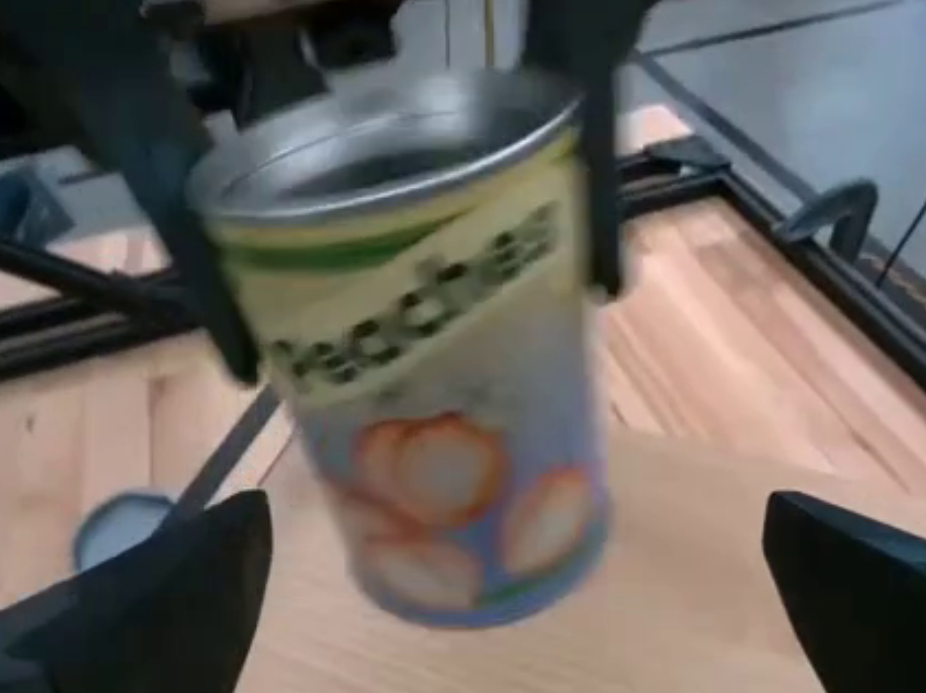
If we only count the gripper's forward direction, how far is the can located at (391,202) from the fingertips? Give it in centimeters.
1.0 cm.
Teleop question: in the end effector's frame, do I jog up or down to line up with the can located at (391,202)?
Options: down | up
up
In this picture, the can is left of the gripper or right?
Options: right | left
left
